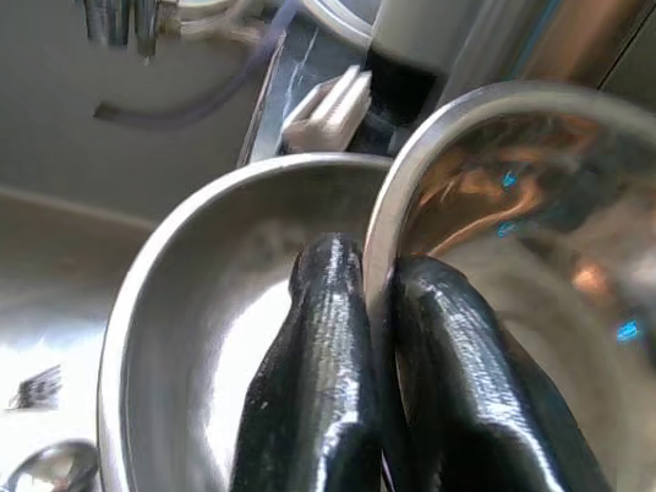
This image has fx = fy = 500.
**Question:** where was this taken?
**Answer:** at a metal kitchen sink

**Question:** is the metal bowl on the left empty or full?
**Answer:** the part of it that can be seen looks empty.

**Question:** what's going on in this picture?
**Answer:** two black gripper fingers are pinching the rim of a shiny metal bowl, with another metal bowl right beside it and a sink around them.

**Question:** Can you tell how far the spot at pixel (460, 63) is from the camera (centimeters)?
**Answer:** 24.8

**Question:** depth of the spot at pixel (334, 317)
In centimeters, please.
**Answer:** 6.8

